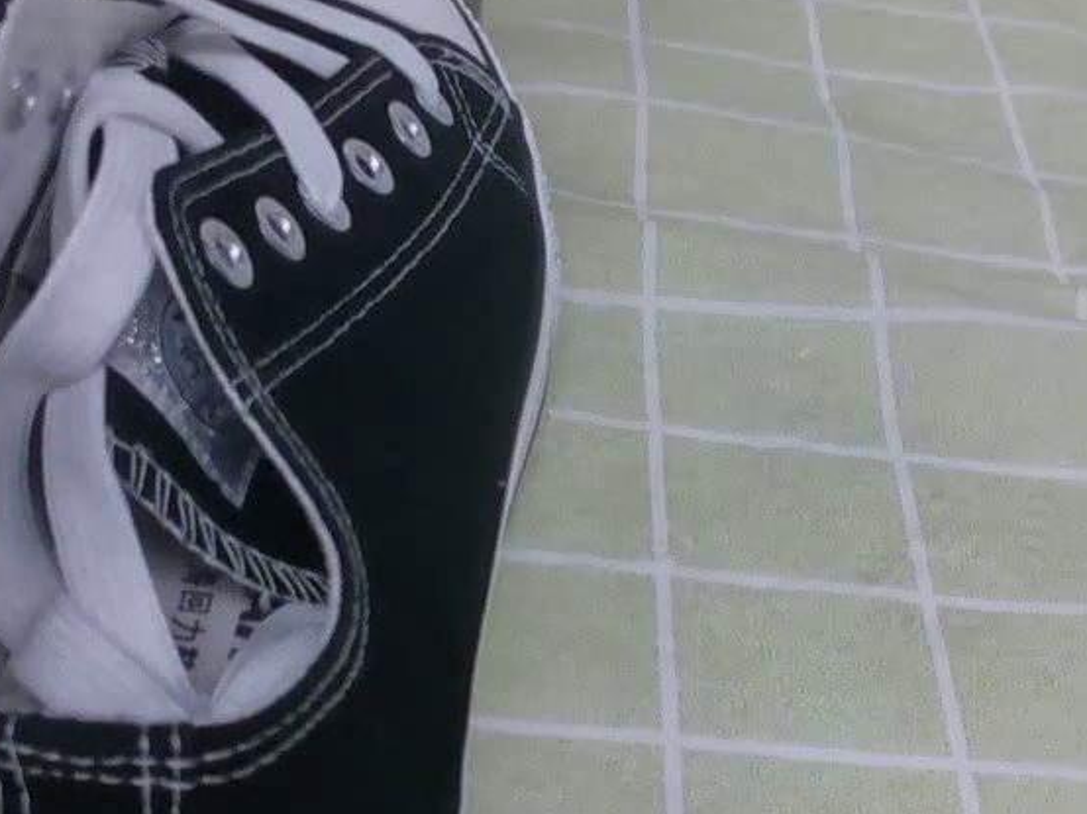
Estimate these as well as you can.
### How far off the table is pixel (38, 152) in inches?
3.0 inches

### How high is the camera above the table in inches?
8.1 inches

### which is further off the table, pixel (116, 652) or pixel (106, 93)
pixel (106, 93)

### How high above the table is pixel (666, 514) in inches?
0.0 inches

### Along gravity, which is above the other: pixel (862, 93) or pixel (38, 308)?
pixel (38, 308)

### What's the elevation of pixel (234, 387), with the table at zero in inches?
2.4 inches

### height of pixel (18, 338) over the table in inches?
2.5 inches

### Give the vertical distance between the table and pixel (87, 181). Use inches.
3.0 inches

